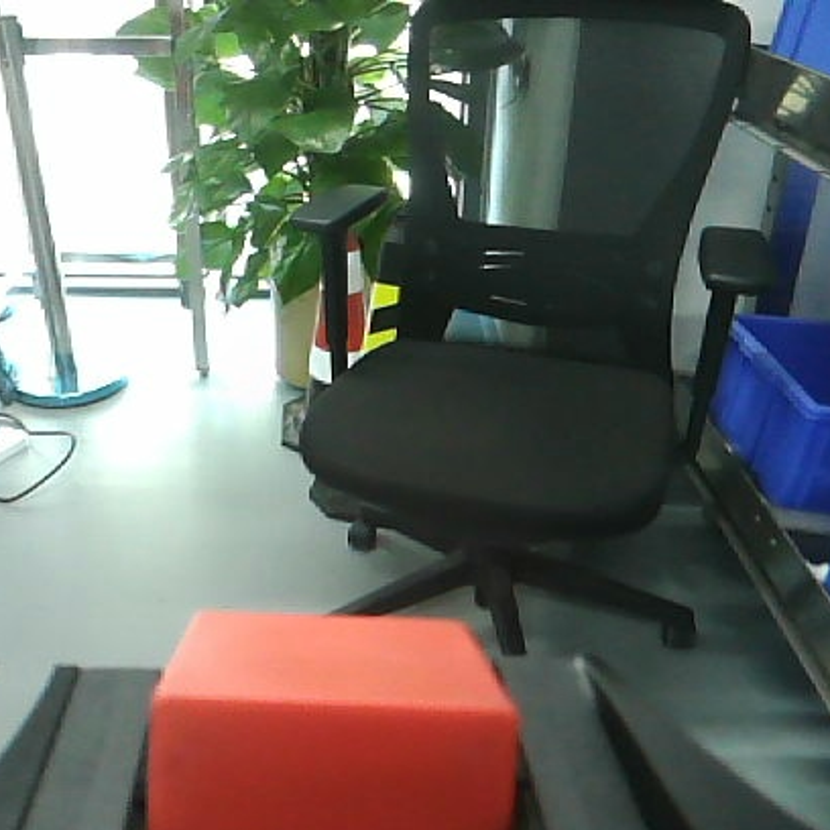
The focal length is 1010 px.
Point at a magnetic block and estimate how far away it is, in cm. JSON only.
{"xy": [336, 753], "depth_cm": 8.3}
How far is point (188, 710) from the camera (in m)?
0.083
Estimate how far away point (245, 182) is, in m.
2.205
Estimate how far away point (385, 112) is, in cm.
208.6
